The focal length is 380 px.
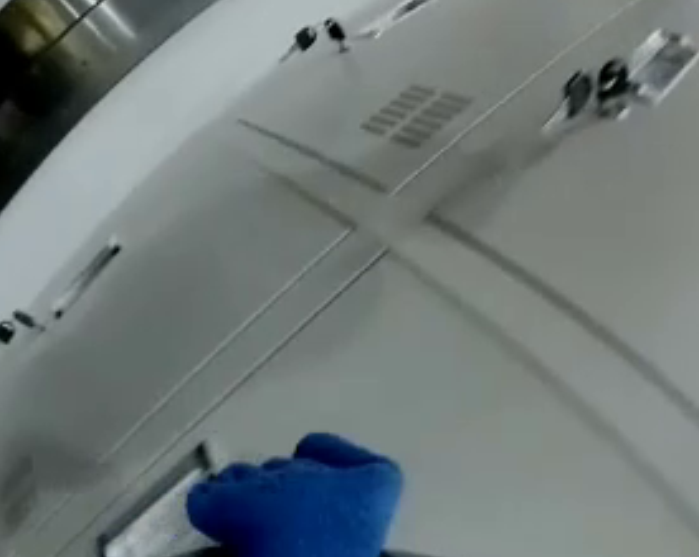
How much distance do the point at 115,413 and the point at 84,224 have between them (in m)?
0.29

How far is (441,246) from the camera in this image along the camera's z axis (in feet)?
0.70

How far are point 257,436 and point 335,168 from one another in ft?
0.66

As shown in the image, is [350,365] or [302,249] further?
[302,249]

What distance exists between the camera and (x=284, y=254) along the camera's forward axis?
0.840 ft

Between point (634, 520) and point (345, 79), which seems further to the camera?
point (345, 79)

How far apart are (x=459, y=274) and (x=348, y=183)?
11.5cm

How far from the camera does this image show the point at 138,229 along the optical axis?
36.9 centimetres

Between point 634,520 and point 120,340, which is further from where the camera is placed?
point 120,340

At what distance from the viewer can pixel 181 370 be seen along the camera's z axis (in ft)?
0.76

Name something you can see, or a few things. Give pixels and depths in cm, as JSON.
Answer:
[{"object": "blue cloth", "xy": [302, 512], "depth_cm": 8.0}]

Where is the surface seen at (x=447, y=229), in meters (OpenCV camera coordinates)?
(0.055, -0.028, 0.219)

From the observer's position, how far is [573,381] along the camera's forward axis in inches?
5.82

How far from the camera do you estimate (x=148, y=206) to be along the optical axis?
38.6 cm

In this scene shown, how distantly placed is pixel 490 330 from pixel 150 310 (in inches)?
9.78

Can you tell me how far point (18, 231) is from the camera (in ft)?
1.19

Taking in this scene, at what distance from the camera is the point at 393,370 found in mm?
180

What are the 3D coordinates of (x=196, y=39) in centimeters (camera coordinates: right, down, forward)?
(-16.6, -28.4, 40.3)
